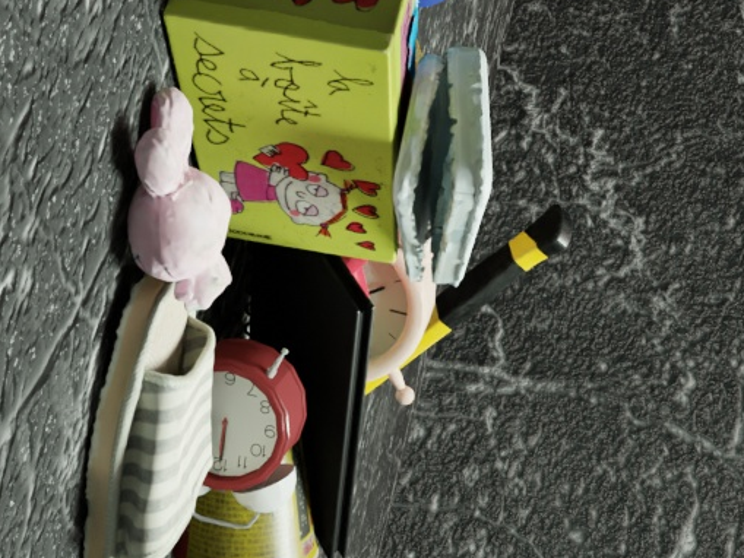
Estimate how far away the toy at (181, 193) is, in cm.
67.8
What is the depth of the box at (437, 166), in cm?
80.6
